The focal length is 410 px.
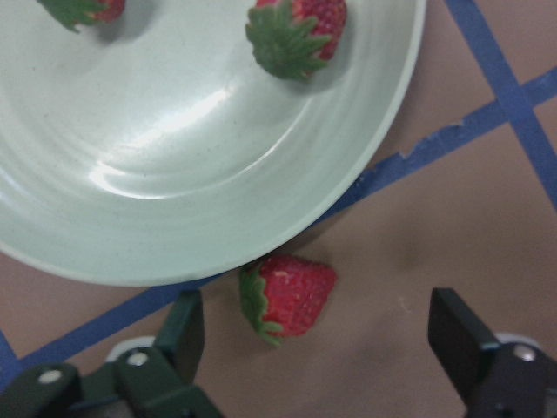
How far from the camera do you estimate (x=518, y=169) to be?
0.155m

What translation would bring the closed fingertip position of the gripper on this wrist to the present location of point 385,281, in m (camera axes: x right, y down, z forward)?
(0.028, -0.009, 0.002)

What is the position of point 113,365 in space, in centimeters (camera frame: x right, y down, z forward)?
(-4.2, 3.8, 9.8)

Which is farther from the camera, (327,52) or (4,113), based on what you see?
(4,113)

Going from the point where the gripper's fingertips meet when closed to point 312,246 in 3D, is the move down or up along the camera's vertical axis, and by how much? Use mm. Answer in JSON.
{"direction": "up", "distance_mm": 23}

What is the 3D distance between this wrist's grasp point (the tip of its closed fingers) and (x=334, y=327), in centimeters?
1.4

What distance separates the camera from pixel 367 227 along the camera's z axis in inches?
6.33

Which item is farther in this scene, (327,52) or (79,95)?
(79,95)

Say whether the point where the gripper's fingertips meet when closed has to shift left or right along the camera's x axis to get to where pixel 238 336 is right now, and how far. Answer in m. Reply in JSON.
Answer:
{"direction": "left", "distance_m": 0.031}

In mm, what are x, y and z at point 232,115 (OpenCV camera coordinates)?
(-20, -35, 156)

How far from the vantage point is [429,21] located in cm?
15.4

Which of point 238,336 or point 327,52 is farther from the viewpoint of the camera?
point 238,336

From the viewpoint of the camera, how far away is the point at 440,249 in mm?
159

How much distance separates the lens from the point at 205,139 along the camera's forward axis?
0.514 ft

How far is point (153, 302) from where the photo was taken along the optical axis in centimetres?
16.9

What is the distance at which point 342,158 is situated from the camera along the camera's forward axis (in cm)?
14.1

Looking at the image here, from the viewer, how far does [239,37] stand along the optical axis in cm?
15.5

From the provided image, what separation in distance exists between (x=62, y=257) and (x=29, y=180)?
36mm

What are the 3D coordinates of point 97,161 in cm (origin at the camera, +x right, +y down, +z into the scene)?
(-7.4, -1.8, 16.0)

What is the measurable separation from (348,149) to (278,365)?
0.092 m

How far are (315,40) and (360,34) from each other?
0.069ft

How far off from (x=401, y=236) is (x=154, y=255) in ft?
0.308

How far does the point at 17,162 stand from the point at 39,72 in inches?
1.44

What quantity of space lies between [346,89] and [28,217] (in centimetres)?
12.7

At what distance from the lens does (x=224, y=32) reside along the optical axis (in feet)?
0.509
